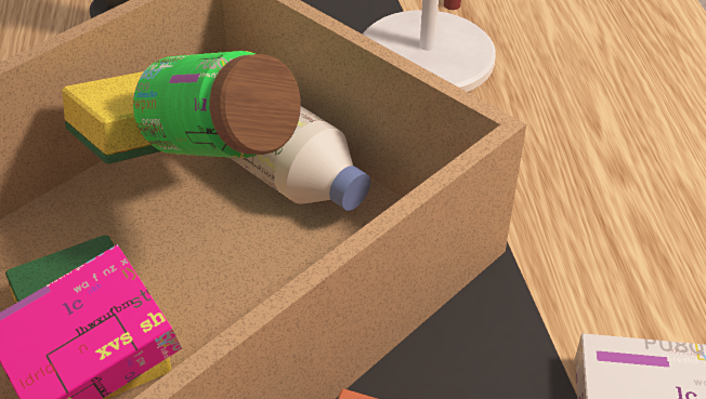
**Tell me how far into the scene the box at pixel (80,338) sits, measured from the camera.
A) 109.8 cm B) 58.6 cm**
B)

**Tell me how far into the scene the spot at pixel (25,144) sits, measured from the camera.
A) 72.9 cm B) 15.6 cm C) 33.7 cm D) 7.2 cm**
A)

**Tell me how far into the scene the jar at pixel (218,104) sits, measured from the camera.
A) 58.5 cm B) 33.2 cm C) 18.8 cm D) 103.1 cm**
A)

**Tell me how far into the scene the spot at pixel (473,231) sits, measured from the camera.
A) 20.9 cm B) 11.6 cm C) 67.3 cm D) 37.5 cm**
C)

**Tell me how far into the scene the spot at pixel (414,302) sits, measured from the camera.
A) 65.7 cm B) 41.9 cm C) 17.0 cm D) 26.7 cm**
A)

**Tell me how far into the scene the spot at pixel (683,191) sits, measured from the camera.
A) 52.0 cm B) 78.3 cm C) 34.5 cm**
B)

**Can you tell me whether the spot at pixel (245,304) or the spot at pixel (182,369) is closer to the camera?
A) the spot at pixel (182,369) B) the spot at pixel (245,304)**
A)

**distance from camera to the spot at pixel (273,265)?
A) 240.1 cm B) 71.7 cm C) 131.2 cm**
B)

